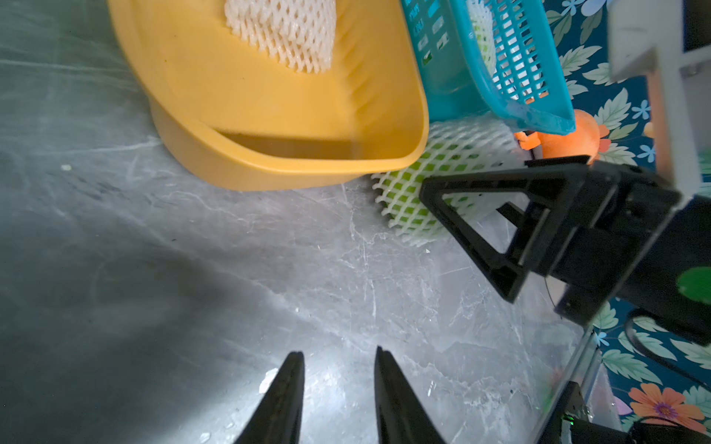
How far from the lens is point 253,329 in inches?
5.55

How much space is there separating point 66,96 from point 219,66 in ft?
0.244

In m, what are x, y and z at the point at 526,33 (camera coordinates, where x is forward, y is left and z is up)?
(0.312, -0.230, 0.224)

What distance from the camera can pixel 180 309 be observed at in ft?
0.404

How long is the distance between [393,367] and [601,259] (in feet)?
0.375

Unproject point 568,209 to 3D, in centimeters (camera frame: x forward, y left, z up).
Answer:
(11.7, -10.6, 0.6)

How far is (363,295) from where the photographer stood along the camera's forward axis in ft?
0.629

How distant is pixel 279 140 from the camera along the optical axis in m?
0.171

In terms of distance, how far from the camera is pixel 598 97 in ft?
1.663

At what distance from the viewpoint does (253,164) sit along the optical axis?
0.092 meters

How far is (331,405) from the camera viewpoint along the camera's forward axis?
159 millimetres

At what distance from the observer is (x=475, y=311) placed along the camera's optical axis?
28.1 cm

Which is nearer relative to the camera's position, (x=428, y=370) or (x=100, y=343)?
(x=100, y=343)

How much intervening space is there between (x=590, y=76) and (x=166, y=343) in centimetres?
78.7

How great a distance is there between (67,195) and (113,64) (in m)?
0.068

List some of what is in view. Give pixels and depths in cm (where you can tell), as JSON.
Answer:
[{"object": "netted custard apple", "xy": [412, 190], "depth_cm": 19.0}, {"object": "blue basket", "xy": [539, 112]}]

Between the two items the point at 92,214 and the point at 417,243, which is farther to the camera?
the point at 417,243
